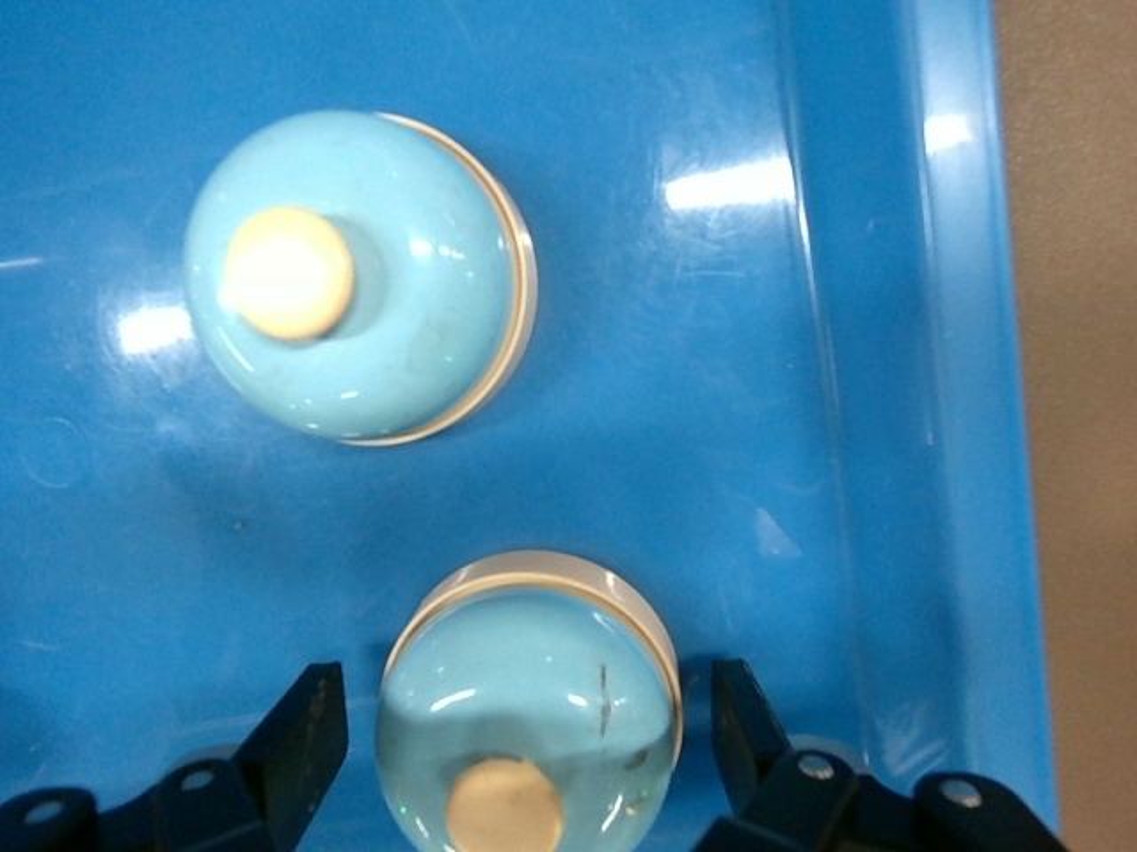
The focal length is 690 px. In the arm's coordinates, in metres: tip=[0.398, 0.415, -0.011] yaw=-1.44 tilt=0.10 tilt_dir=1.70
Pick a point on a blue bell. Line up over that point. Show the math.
Blue bell: at (526, 710)
Spot straight below the gripper: (527, 678)
Offset right in the image ~ 0.007 m
Offset up in the image ~ 0.017 m, after correcting for the viewing angle (in raw pixels, the point is below the landing spot)
Image right, in the arm's axes = (cos(yaw), sin(yaw)) = (cos(-1.44), sin(-1.44)) = (0.130, -0.991)
Image up, in the arm's axes = (-sin(yaw), cos(yaw)) = (0.991, 0.130)
Move = offset right * image right + offset up * image up = 0.007 * (0.130, -0.991) + 0.017 * (0.991, 0.130) = (0.018, -0.005) m
Target = tip + move = (0.398, 0.415) + (0.018, -0.005) = (0.416, 0.410) m
Length of the move = sqrt(0.018**2 + (-0.005)**2) = 0.019 m
Already lined up (within 0.02 m)? 0.019 < 0.02, so yes
